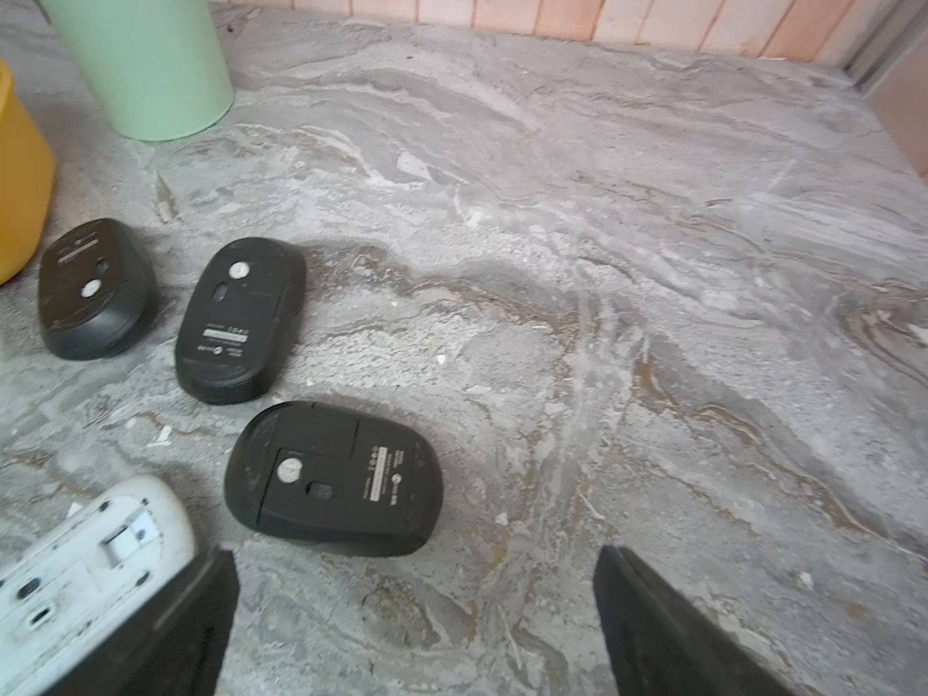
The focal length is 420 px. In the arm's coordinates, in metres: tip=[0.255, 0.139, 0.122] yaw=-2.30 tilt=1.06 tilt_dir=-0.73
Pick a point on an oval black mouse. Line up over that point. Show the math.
Oval black mouse: at (96, 268)
Where the gripper would land: (419, 601)
Gap right in the picture ≈ -0.183 m
Gap up in the picture ≈ 0.146 m
Picture right, in the arm's axes = (cos(yaw), sin(yaw)) = (cos(-2.30), sin(-2.30)) = (-0.666, -0.746)
Picture up, in the arm's axes = (-sin(yaw), cos(yaw)) = (0.746, -0.666)
Move = gap right × picture right + gap up × picture up = -0.183 × (-0.666, -0.746) + 0.146 × (0.746, -0.666) = (0.231, 0.039) m
Target = tip + move = (0.255, 0.139) + (0.231, 0.039) = (0.486, 0.178) m
Length of the move = √(0.231² + 0.039²) = 0.234 m
Already lined up (within 0.02 m)? 0.234 ≥ 0.02, so no
